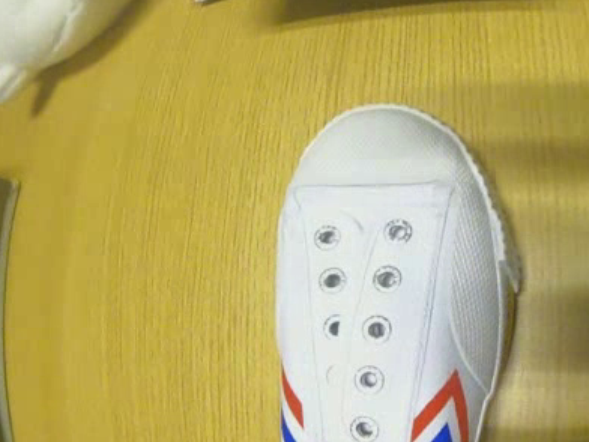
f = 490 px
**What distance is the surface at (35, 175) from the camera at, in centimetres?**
37.0 cm

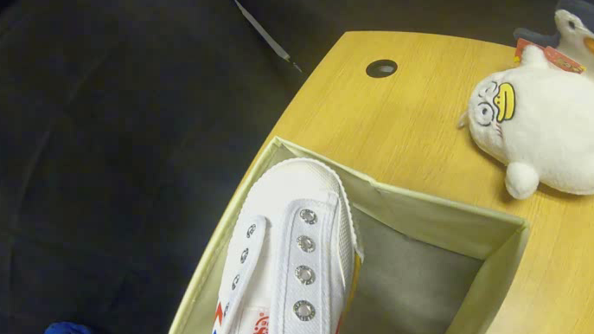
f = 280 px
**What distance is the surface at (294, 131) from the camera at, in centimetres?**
49.6 cm

